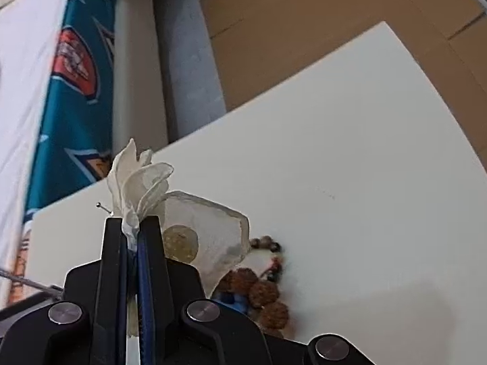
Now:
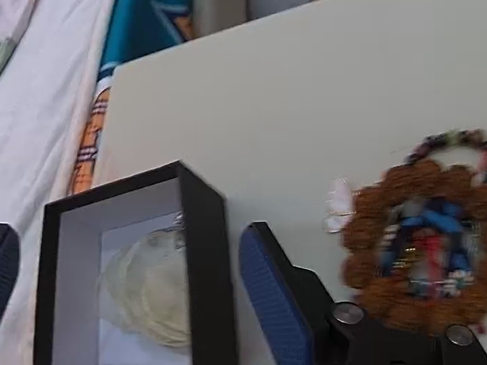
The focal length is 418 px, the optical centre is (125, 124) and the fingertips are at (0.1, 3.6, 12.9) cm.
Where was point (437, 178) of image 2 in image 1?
[228, 278]
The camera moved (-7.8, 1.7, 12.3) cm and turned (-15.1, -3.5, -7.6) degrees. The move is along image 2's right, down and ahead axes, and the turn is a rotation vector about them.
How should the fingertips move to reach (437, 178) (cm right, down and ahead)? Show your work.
In image 1: (228, 278)
Lens distortion: too large to triangulate
Estimated depth ≈ 15.7 cm
Right of the camera ≈ 14.9 cm
Down from the camera ≈ 2.6 cm
Offset = (right, down, depth) − fingertips = (14.9, 2.6, 15.7) − (0.1, 3.6, 12.9) = (14.8, -1.0, 2.8) cm
Would closing now pinch that exact spot? no
